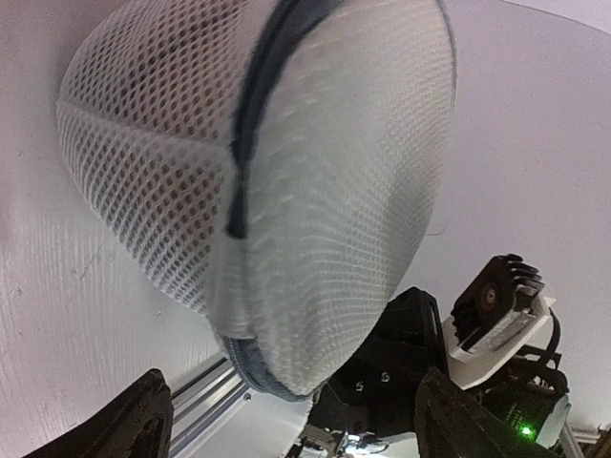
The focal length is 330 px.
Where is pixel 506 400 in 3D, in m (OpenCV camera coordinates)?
(0.146, 0.124, 0.173)

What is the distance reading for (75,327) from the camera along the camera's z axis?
150 millimetres

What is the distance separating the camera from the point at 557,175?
0.575 meters

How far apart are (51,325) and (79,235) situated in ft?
0.173

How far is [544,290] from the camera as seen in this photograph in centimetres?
13.0

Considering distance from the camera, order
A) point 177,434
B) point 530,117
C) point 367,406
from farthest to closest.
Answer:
point 530,117
point 177,434
point 367,406

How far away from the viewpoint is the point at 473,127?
2.111ft

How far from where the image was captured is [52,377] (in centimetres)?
13.5

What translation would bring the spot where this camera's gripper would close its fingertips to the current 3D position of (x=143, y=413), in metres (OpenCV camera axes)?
(-0.043, 0.001, -0.018)

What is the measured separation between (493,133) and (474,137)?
4.8 centimetres

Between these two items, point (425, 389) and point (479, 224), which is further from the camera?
point (479, 224)

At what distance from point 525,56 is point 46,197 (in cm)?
88.1

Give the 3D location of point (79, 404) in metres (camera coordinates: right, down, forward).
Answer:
(-0.140, 0.116, 0.155)

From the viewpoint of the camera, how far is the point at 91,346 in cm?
16.2

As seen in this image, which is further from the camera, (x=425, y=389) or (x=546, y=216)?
(x=546, y=216)

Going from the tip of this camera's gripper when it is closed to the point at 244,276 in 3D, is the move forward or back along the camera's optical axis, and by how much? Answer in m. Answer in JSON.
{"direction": "back", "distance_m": 0.025}

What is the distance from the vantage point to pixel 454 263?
0.692 m

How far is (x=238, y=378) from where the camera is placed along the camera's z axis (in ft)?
1.167

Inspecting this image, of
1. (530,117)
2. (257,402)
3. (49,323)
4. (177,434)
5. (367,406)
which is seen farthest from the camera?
(530,117)

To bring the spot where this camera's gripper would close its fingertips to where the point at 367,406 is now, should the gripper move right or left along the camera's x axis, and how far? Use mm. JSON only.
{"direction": "right", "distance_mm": 45}

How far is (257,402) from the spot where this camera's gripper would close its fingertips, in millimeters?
421

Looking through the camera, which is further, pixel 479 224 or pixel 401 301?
pixel 479 224

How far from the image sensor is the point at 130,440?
66 millimetres

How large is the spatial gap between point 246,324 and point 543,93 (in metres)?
0.830

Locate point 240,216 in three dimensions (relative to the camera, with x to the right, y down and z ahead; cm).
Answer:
(-1.2, -0.2, 6.5)

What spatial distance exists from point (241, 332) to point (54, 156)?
125 millimetres

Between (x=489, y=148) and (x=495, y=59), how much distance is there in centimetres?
22.0
